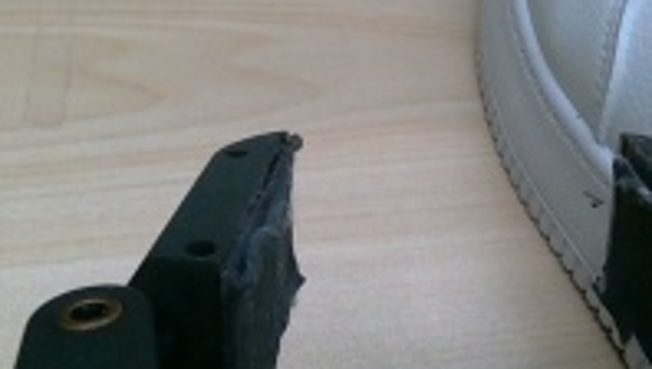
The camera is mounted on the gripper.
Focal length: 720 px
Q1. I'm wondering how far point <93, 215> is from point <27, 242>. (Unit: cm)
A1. 1.4cm

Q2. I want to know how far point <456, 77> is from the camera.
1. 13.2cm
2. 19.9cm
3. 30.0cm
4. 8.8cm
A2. 2

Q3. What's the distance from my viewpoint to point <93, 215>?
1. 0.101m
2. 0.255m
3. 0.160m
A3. 3

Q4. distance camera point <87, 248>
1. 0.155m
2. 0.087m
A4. 1

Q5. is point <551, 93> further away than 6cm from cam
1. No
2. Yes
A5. 2

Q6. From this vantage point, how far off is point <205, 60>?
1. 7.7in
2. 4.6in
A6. 1

